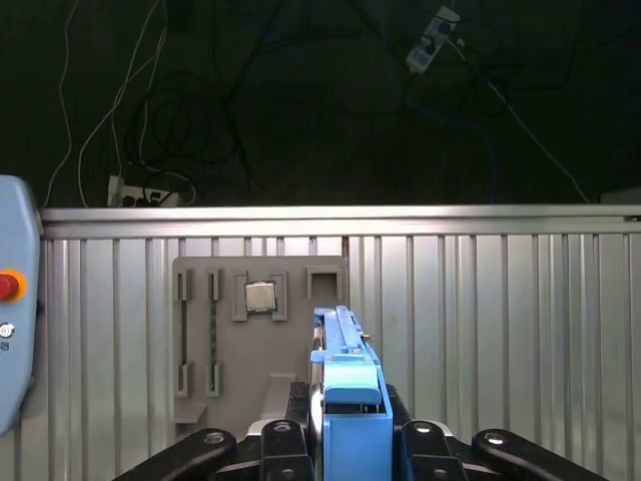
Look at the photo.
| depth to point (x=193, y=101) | 1322 mm |
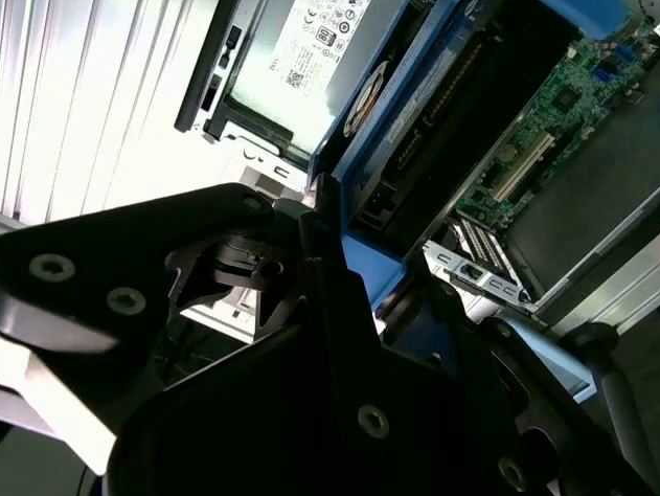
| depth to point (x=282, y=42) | 275 mm |
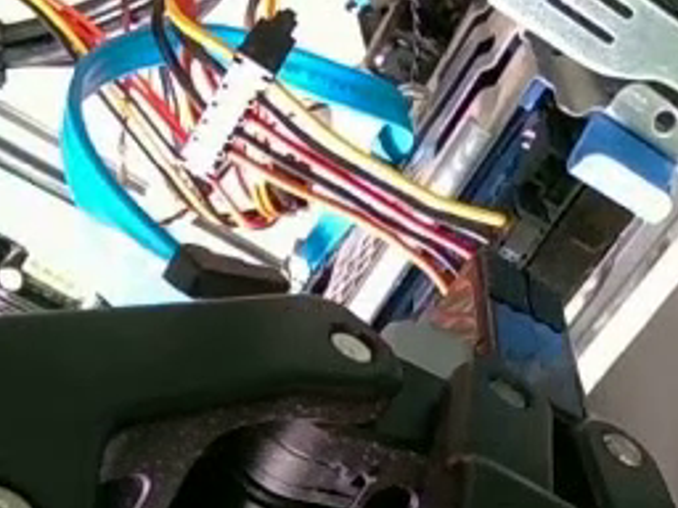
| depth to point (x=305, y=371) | 105 mm |
